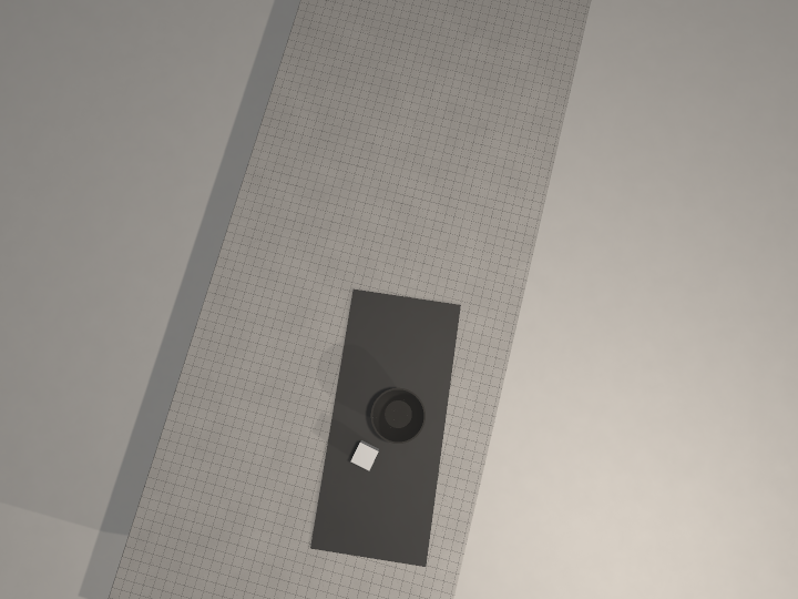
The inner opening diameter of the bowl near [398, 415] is 9.1 cm.
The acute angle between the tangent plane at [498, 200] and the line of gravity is 90°.
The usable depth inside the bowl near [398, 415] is 4.4 cm.
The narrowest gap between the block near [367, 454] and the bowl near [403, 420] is 2.6 cm.
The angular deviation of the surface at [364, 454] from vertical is 90°.
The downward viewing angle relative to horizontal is 81°.
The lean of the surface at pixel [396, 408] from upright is 89°.
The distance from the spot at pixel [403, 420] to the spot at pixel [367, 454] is 9.0 cm.
